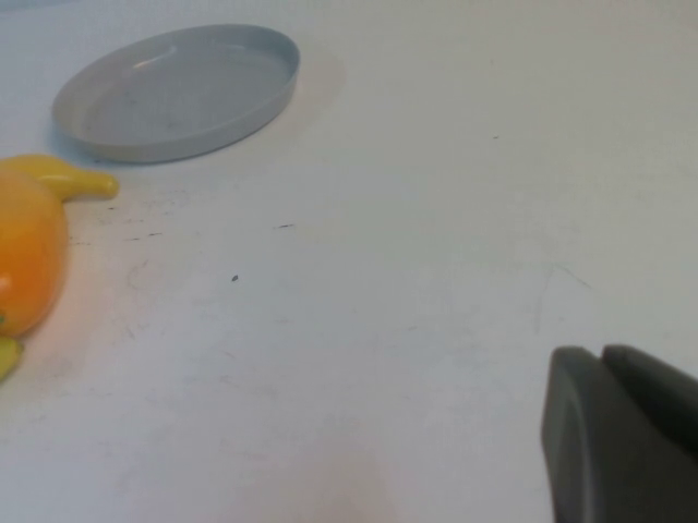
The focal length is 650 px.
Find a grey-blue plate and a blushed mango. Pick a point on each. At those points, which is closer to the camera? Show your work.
Grey-blue plate: at (180, 92), depth ≈ 50.0 cm
Blushed mango: at (26, 263), depth ≈ 29.6 cm
Depths: 29.6 < 50.0
Answer: blushed mango
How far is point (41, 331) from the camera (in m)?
0.323
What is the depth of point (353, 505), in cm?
23.9
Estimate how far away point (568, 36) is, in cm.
50.6
